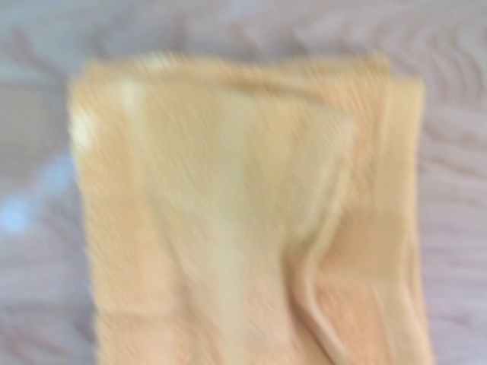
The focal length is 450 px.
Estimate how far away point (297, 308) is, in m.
0.222
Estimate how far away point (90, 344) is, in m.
0.225
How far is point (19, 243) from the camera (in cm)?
22.4
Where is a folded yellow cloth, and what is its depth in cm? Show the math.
Position in the image: (250, 220)
Opposite edges: (84, 209), (416, 209)
Size in the image = 416 − 84 = 332 px
Physical size ≈ 16.2 cm
Depth = focal length × physical size ÷ size in the image = 450 × 16.2 ÷ 332 = 22.0 cm
